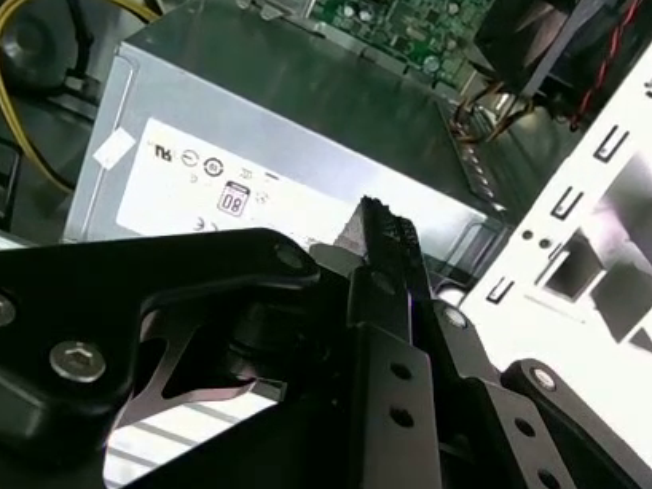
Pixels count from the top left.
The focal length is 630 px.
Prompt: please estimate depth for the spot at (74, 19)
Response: About 13.5 in.

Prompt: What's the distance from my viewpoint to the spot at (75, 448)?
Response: About 2.8 in.

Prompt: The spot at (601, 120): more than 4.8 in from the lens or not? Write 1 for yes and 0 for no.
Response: 1

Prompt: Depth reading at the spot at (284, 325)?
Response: About 4.3 in.

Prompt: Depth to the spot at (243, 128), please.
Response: About 8.2 in.

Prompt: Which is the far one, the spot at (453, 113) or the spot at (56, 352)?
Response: The spot at (453, 113).

